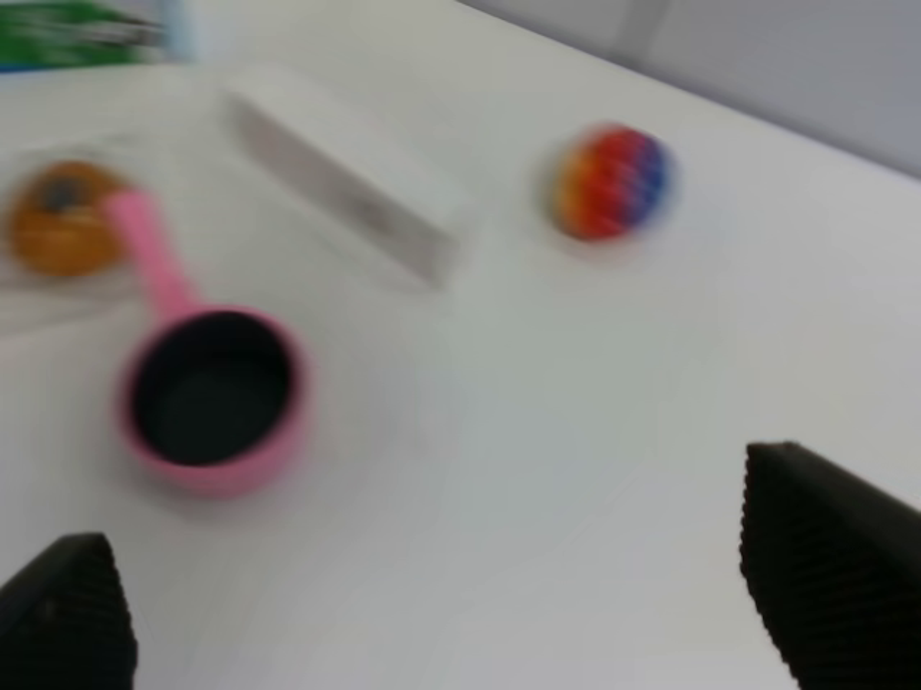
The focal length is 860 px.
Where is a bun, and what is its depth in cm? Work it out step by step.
Pixel: (56, 216)
Endpoints: (66, 163), (66, 276)
Apparent size = 276 - 163 = 113 px
Real size ~ 6.2 cm
Distance = focal length * real size / apparent size = 860 * 6.2 / 113 = 47.2 cm
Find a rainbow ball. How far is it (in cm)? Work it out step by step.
Pixel: (612, 178)
Endpoints: (591, 240), (628, 128)
Apparent size = sqrt((628 - 591)**2 + (240 - 128)**2) = 118 px
Real size ~ 6.4 cm
Distance = focal length * real size / apparent size = 860 * 6.4 / 118 = 46.6 cm
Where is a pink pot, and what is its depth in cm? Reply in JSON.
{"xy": [213, 397], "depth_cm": 43.1}
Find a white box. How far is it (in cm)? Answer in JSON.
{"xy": [346, 189], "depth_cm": 45.9}
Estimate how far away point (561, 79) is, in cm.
56.9
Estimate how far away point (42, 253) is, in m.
0.440
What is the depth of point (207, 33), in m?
0.558
